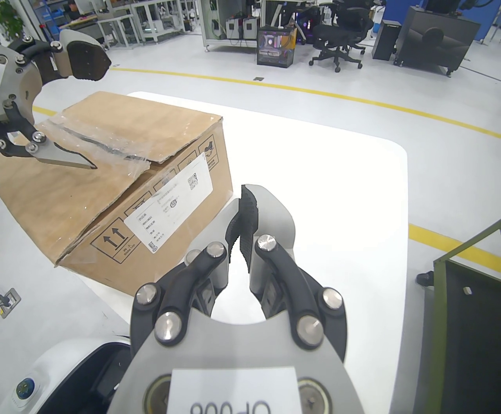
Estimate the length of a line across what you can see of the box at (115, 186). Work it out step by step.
Physical size ≈ 23.3 cm
Edges: (41, 250), (203, 113)
Size in the image = √((203 - 41)² + (250 - 113)²) = 212 px
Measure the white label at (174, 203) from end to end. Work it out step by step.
Physical size ≈ 12.7 cm
Edges: (138, 237), (209, 172)
Size in the image = √((209 - 138)² + (237 - 172)²) = 96 px
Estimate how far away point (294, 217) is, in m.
0.346
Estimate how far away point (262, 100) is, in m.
1.922
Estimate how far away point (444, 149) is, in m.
1.354
